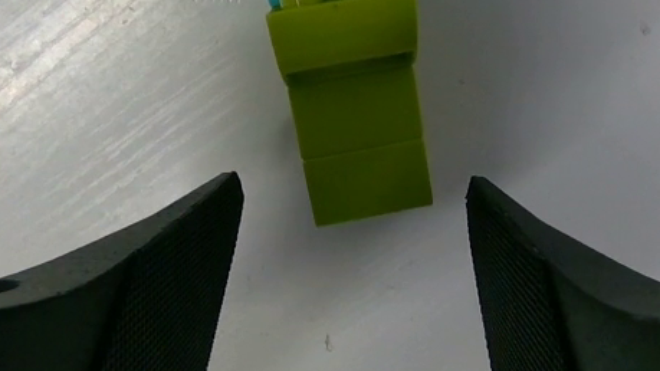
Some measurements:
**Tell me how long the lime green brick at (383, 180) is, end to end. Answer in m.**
0.031 metres.

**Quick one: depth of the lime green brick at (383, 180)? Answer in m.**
0.147 metres.

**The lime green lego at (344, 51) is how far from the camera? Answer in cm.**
12.8 centimetres.

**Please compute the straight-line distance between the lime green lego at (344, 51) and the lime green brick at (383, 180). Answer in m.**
0.038 metres.

